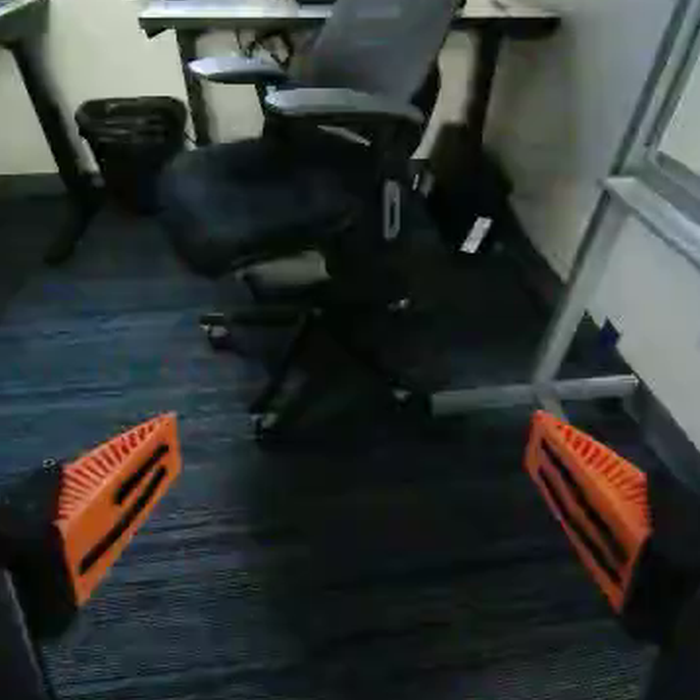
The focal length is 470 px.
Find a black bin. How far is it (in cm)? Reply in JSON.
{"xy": [136, 134], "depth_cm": 172.5}
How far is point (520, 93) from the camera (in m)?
1.713
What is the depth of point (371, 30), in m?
0.826
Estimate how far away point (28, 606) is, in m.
0.106
